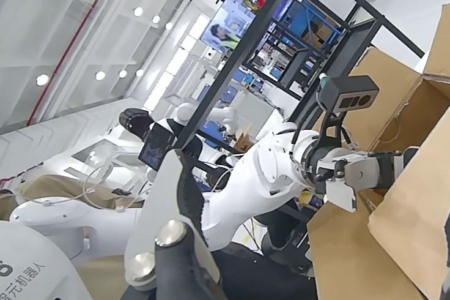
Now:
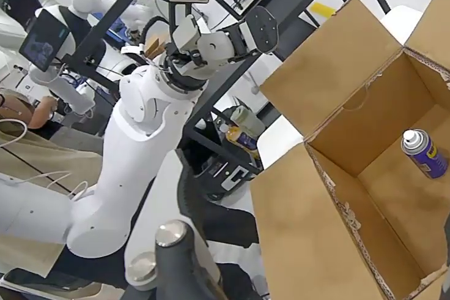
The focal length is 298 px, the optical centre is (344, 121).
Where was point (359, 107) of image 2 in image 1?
[398, 140]
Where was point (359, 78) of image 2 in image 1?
[390, 113]
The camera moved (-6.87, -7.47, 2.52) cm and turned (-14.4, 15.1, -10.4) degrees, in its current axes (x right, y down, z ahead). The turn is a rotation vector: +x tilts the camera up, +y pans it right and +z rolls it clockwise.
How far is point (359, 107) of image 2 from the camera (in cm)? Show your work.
Match in image 1: (398, 140)
Lens distortion: small
With the camera's turn undone = (398, 140) rotated by (14.4, -15.1, 10.4) degrees = (322, 67)
Disparity in y = 67 − 107 = -40 px
Pixels from centre = 67 − 121 = -54 px
Depth = (focal length × move down − pixels from centre × move ahead) / disparity = (298 × (-7.47) − (-54) × 2.52) / (-40) = (-2226.06 − (-136.08)) / (-40) = -2089.98 / (-40) = 52.2 cm
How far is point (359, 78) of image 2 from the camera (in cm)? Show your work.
Match in image 1: (390, 113)
Lens distortion: small
With the camera's turn undone = (390, 113) rotated by (14.4, -15.1, 10.4) degrees = (319, 38)
Disparity in x = 319 − 359 = -40 px
Pixels from centre = 319 − 344 = -25 px
Depth = (focal length × move right − pixels from centre × move ahead) / disparity = (298 × (-6.87) − (-25) × 2.52) / (-40) = (-2047.26 − (-63)) / (-40) = -1984.26 / (-40) = 49.6 cm
